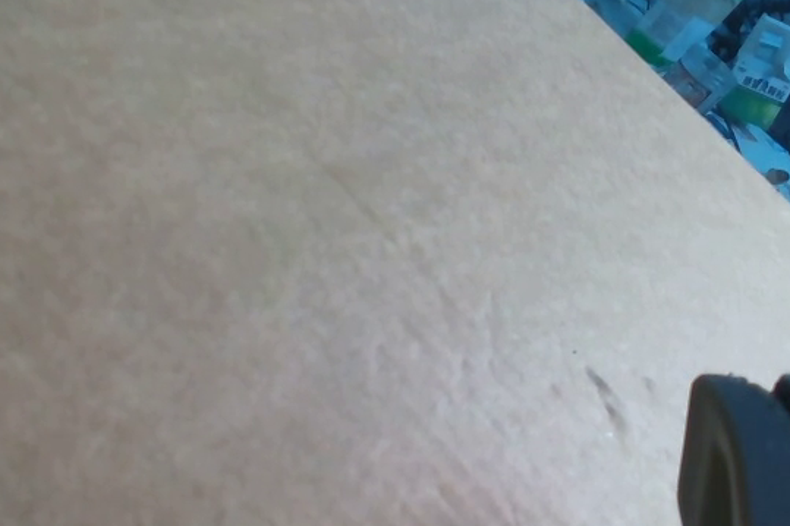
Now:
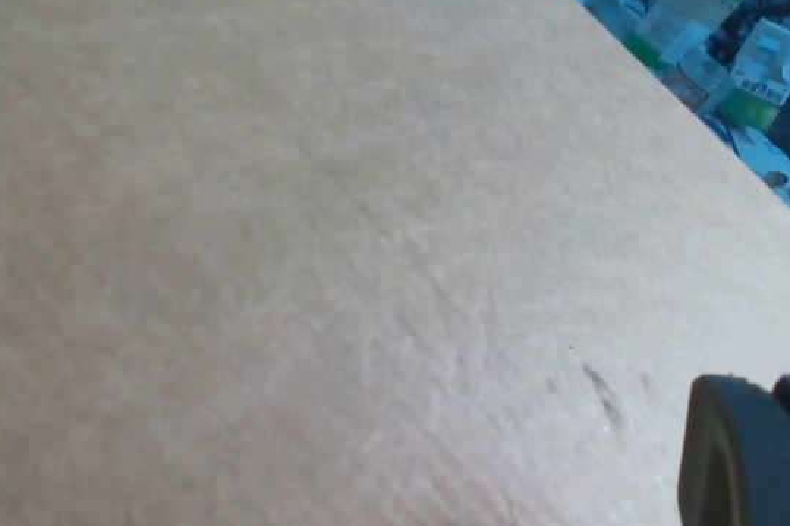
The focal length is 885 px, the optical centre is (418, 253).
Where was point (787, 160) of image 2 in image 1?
[789, 157]
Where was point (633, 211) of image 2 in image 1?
[638, 213]
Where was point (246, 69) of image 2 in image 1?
[252, 72]
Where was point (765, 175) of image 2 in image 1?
[767, 172]
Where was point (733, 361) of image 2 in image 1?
[736, 363]
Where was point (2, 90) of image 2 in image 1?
[9, 95]
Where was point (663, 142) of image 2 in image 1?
[667, 143]
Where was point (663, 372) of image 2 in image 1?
[667, 376]
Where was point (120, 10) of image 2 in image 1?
[127, 14]
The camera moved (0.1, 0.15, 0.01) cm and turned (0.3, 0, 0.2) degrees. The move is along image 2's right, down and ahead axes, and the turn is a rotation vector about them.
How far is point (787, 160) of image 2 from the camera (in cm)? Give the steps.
In image 1: (789, 157)
Lens distortion: small
Corrected for the turn = (789, 157) rotated by (-0.3, 0, -0.2) degrees = (788, 160)
Shift in x = 788 - 787 = 1 px, too small to triangulate
Depth ≈ 146.6 cm
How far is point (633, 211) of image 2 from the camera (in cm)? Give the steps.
In image 1: (638, 213)
Lens distortion: small
Corrected for the turn = (638, 213) rotated by (-0.3, 0, -0.2) degrees = (638, 217)
Shift in y = 217 - 211 = 6 px, too small to triangulate
Depth ≈ 20.5 cm
